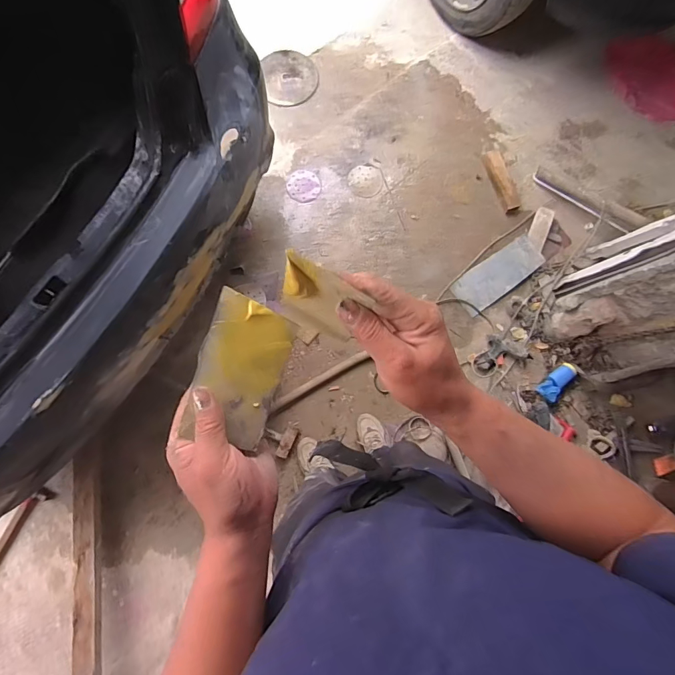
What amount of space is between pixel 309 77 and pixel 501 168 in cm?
92.5

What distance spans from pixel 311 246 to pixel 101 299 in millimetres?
883

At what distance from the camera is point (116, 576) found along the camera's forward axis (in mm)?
1376

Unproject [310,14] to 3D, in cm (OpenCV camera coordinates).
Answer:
(-13.3, -158.5, 192.2)

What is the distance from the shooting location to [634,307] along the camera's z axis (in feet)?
4.225

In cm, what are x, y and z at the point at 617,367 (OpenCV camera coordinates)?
(111.0, 12.0, 155.2)

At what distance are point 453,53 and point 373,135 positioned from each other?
556 mm

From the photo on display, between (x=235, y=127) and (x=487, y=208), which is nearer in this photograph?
(x=235, y=127)

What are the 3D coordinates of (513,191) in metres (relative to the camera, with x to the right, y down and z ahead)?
(0.738, -0.612, 1.642)

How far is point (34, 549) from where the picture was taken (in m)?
1.380

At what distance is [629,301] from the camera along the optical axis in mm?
1287

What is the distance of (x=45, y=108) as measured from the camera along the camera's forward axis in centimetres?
125.6

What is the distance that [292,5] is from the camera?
194.0 cm

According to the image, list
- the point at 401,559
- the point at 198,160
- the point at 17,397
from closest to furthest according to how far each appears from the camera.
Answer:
the point at 401,559, the point at 17,397, the point at 198,160

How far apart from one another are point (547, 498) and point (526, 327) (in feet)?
4.420

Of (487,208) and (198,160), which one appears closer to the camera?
(198,160)

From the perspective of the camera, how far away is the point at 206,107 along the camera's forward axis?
0.888 m

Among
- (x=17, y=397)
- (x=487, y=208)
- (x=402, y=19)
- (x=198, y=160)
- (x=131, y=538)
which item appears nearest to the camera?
(x=17, y=397)

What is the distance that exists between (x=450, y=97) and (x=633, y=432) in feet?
5.225

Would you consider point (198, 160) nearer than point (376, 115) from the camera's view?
Yes

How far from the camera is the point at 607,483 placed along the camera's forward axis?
1.181 feet

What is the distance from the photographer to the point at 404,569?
29.8 centimetres

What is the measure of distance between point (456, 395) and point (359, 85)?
1829 millimetres
